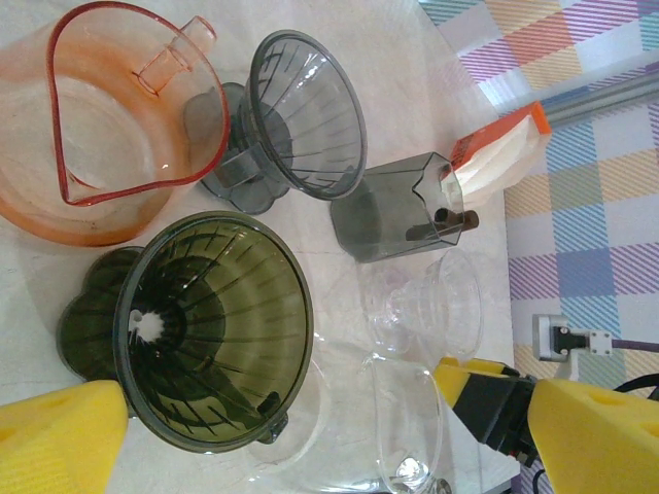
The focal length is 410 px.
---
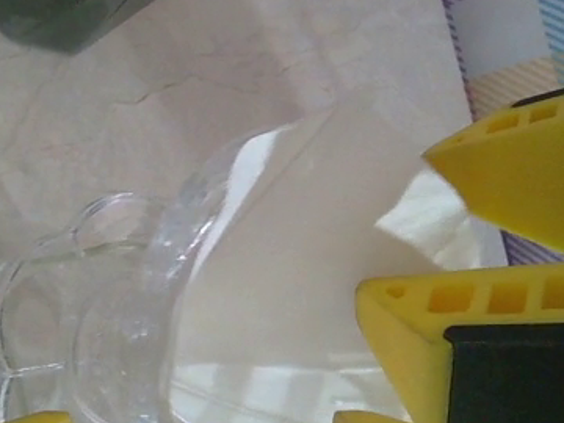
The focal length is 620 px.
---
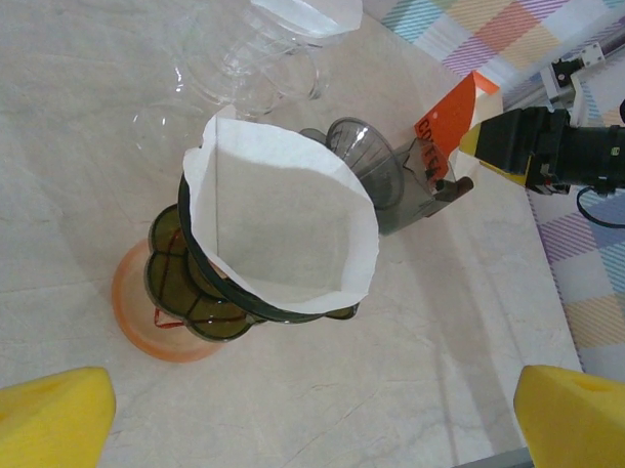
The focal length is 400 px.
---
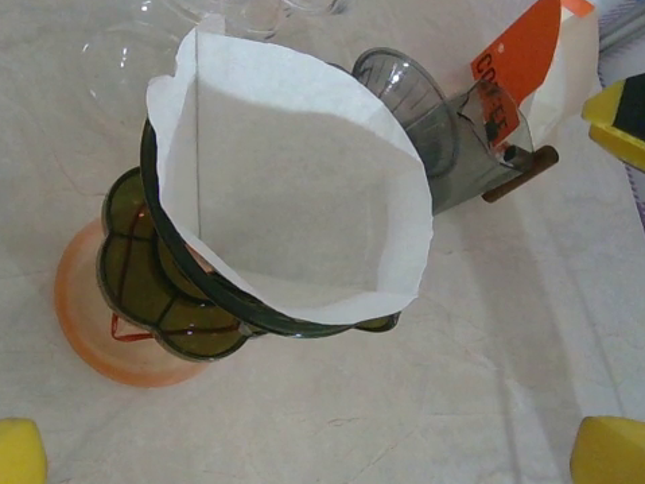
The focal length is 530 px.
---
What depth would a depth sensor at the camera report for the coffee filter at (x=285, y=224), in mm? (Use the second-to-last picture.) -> roughly 236mm
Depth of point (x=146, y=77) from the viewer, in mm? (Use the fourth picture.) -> roughly 357mm
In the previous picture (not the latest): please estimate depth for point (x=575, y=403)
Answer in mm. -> roughly 73mm
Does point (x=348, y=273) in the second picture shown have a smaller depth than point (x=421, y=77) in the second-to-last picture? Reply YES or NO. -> YES
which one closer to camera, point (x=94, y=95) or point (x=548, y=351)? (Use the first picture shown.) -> point (x=94, y=95)
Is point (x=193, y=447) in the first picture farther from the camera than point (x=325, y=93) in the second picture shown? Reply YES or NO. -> NO
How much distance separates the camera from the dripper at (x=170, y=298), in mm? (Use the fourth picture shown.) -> roughly 220mm
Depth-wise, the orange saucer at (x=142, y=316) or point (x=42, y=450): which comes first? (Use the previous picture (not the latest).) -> point (x=42, y=450)
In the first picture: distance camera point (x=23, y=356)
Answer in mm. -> roughly 188mm
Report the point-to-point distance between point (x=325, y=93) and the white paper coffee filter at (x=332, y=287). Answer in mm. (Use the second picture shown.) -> roughly 351mm
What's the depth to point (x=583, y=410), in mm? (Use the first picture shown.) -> roughly 74mm
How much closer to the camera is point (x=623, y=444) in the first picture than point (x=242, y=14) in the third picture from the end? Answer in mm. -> 362mm
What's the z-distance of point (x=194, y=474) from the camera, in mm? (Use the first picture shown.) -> roughly 245mm
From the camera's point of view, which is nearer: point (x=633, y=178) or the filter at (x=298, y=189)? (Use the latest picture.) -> the filter at (x=298, y=189)
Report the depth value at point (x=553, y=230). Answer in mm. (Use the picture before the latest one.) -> roughly 846mm
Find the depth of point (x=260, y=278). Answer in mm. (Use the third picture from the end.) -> roughly 146mm
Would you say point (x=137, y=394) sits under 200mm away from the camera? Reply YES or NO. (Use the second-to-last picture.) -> NO
